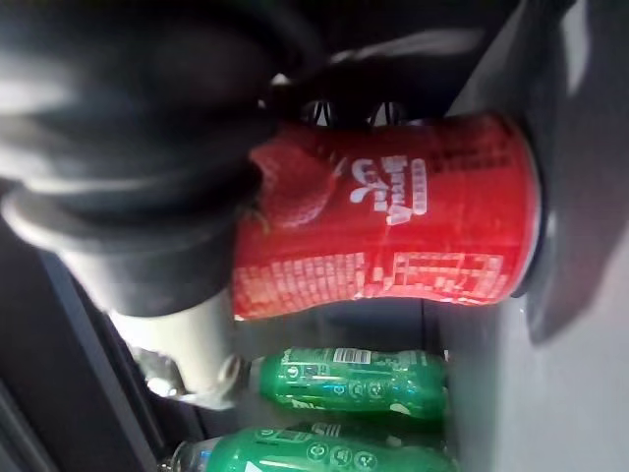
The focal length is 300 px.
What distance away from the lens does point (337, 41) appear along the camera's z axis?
0.215 feet

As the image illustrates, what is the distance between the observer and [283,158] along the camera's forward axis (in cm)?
7.6

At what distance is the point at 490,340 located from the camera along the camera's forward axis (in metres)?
0.127

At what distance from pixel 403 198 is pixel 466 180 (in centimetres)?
1.6

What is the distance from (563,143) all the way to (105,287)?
10.3 centimetres

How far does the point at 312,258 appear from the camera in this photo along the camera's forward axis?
0.079 metres

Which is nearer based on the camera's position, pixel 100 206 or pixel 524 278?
pixel 100 206

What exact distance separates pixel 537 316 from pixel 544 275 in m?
0.014

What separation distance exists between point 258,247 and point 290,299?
0.062ft

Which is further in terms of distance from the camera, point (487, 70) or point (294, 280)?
point (487, 70)

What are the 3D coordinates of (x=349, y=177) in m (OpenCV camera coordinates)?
(0.011, -0.018, 0.077)

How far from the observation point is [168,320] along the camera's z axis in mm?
69

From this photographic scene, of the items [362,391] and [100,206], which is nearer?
[100,206]

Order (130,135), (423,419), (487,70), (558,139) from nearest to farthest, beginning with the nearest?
(130,135) < (558,139) < (487,70) < (423,419)

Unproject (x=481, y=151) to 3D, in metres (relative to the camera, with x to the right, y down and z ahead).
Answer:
(0.045, -0.025, 0.077)

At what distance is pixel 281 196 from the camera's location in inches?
2.94

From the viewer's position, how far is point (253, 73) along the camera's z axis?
52 mm

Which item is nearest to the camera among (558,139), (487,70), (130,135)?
(130,135)

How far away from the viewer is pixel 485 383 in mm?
138

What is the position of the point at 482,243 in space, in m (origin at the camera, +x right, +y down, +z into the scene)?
(0.045, -0.001, 0.076)

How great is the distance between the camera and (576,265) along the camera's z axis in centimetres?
6.3

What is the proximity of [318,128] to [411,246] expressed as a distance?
0.041 m
